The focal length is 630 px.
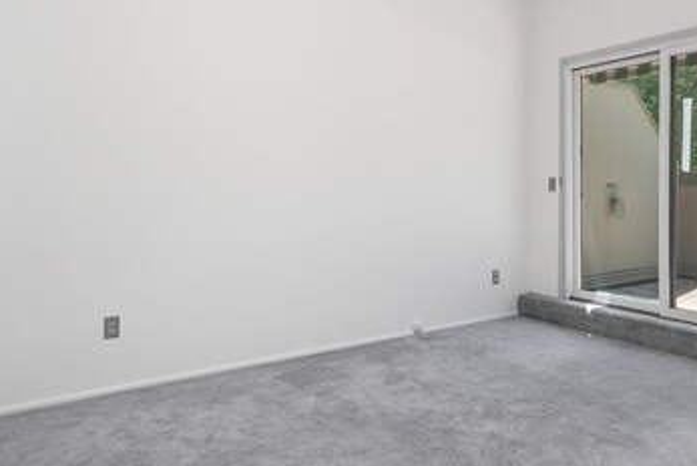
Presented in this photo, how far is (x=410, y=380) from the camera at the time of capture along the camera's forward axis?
11.5ft

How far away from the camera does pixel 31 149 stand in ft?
10.4

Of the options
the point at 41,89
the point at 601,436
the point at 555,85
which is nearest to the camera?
the point at 601,436

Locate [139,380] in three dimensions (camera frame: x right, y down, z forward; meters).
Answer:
(-1.06, 0.75, 3.56)

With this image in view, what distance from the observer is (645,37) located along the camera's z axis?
13.0ft

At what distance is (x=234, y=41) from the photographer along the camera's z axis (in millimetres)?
3634

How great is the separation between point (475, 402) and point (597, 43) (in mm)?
2800

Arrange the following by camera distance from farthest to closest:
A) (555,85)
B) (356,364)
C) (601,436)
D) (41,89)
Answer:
(555,85) → (356,364) → (41,89) → (601,436)

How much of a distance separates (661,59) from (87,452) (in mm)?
3939

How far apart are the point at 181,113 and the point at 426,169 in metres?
1.76

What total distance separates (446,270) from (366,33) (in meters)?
1.80

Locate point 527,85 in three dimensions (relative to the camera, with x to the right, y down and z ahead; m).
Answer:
(1.49, -1.23, 4.96)

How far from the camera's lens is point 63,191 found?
3278 millimetres

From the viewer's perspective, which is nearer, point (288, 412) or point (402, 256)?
point (288, 412)

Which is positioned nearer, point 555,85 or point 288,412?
point 288,412

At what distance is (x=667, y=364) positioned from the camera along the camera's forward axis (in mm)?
3618

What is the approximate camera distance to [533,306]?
4827 mm

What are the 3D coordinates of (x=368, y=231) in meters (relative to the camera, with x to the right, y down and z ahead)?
(0.15, -0.02, 4.24)

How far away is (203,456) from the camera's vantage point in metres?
2.70

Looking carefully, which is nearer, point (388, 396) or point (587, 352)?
point (388, 396)

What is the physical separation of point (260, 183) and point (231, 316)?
2.54 ft

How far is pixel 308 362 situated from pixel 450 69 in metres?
2.30

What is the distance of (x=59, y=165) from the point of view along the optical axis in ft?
10.7
